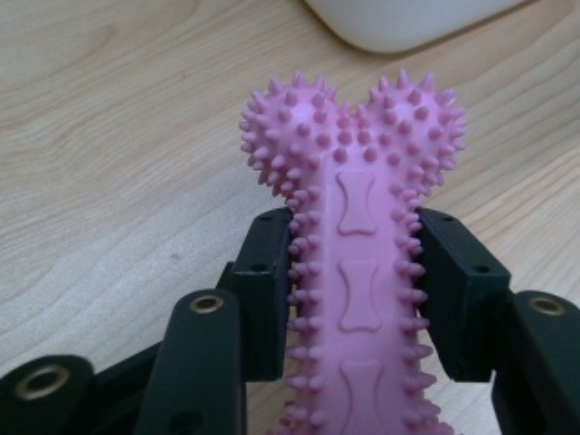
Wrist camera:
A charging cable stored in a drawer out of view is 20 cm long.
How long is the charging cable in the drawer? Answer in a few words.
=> 20 cm long
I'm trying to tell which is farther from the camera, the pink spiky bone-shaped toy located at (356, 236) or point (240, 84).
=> Point (240, 84).
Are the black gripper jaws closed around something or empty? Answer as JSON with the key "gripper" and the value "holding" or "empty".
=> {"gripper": "holding"}
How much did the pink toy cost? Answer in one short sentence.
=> The photo can't tell me what the toy cost.
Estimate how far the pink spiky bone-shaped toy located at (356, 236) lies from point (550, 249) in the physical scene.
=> Approximately 120 mm.
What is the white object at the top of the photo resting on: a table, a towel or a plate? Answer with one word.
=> Table
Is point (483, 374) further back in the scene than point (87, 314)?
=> No.
